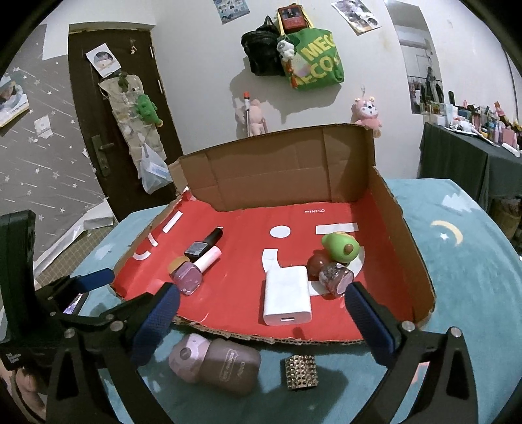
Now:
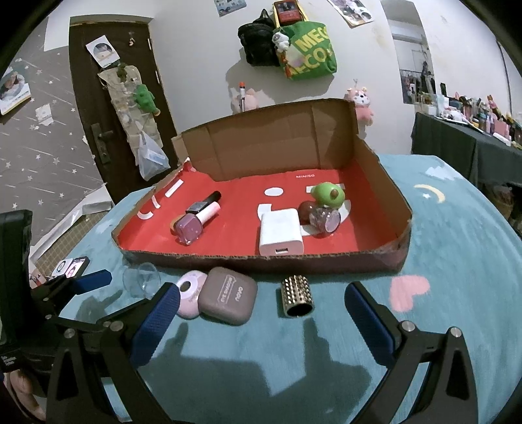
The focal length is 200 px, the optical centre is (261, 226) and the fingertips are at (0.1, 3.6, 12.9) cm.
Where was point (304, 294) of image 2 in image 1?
[309, 378]
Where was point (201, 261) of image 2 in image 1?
[201, 331]
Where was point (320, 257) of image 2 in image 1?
[328, 345]
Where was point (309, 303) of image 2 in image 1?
[314, 384]
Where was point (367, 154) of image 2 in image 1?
[383, 192]
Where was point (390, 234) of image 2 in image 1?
[406, 304]
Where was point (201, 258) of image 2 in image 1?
[201, 330]
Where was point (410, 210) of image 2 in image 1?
[433, 294]
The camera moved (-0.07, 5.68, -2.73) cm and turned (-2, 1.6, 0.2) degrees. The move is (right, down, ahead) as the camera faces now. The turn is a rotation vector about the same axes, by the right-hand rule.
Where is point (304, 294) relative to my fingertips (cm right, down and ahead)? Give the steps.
Match in image 1: (309, 378)
Lens distortion: too large to triangulate
Depth by eye: about 15.0 cm
Right of the camera: about 3.4 cm
Down from the camera: about 5.4 cm
From the fingertips = (right, down, depth) - fingertips = (3.4, 5.4, 15.0) - (0.1, 3.6, 12.9) = (3.3, 1.8, 2.1) cm
Between the fingers? no
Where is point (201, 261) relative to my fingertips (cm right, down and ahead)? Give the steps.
Match in image 1: (201, 331)
Lens distortion: too large to triangulate
Depth by eye: about 19.5 cm
Right of the camera: about -6.1 cm
Down from the camera: about 3.6 cm
From the fingertips = (right, down, depth) - fingertips = (-6.1, 3.6, 19.5) - (0.1, 3.6, 12.9) = (-6.2, 0.0, 6.6) cm
Between the fingers? no
